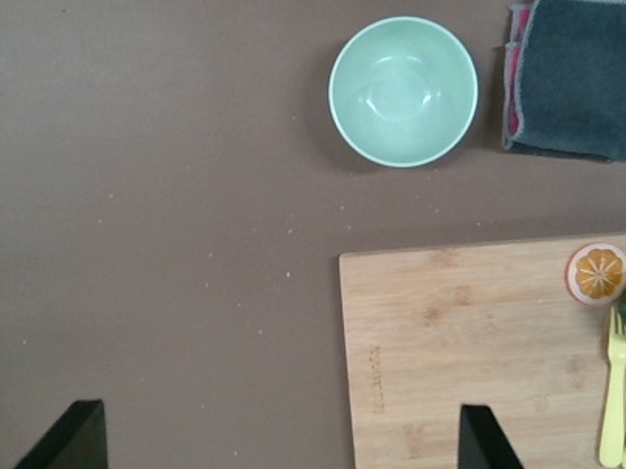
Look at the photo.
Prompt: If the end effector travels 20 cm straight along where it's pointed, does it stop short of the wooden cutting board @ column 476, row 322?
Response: Yes.

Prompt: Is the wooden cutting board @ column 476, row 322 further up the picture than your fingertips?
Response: Yes.

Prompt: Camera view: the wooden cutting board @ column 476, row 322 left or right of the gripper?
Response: Right for the wooden cutting board @ column 476, row 322.

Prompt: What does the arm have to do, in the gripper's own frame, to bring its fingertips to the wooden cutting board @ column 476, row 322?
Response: The gripper should go 15.1 cm to the right, 9.7 cm down and 37.7 cm forward.

